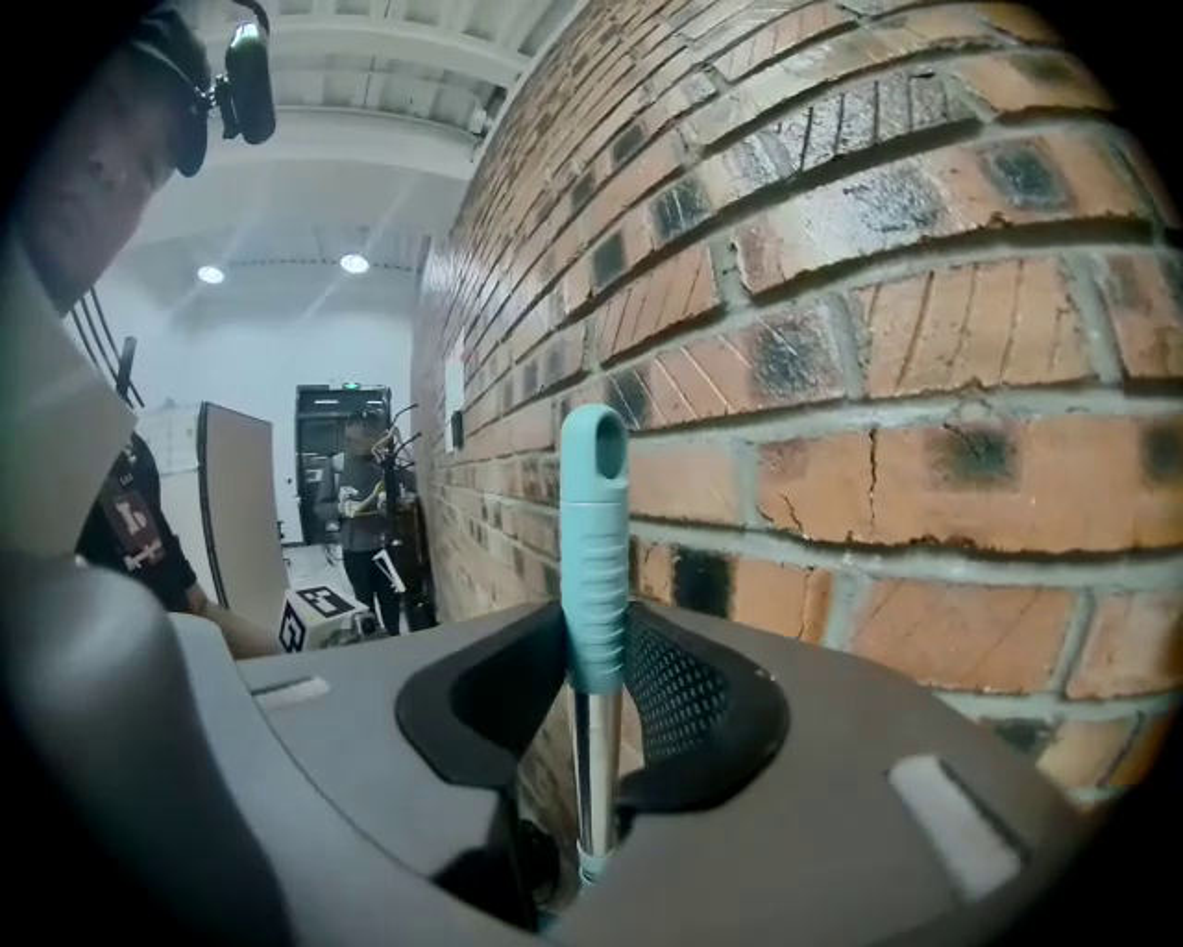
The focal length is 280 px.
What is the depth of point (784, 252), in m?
0.103
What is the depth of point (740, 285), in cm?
12.6
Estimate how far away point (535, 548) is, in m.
0.348
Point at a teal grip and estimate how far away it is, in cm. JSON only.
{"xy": [594, 455], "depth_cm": 9.5}
